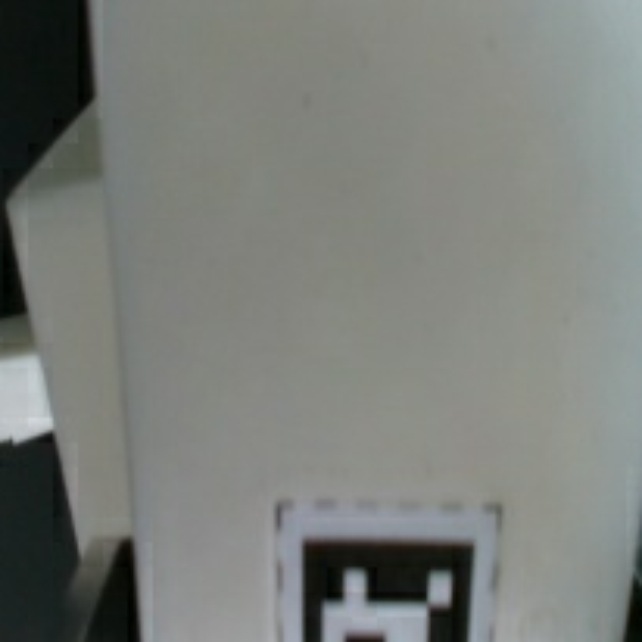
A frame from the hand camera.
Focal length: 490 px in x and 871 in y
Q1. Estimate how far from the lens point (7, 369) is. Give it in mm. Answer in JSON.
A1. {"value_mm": 206}

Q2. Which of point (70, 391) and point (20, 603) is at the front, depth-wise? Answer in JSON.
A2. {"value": "point (70, 391)"}

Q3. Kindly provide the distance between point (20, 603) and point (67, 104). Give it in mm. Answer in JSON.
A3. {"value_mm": 154}

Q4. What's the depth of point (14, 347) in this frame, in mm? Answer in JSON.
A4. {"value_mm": 211}

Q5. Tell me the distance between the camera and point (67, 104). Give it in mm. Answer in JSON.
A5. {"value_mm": 216}

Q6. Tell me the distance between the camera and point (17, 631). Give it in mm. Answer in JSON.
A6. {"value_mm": 269}

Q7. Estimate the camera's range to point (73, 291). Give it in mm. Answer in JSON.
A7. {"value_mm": 158}

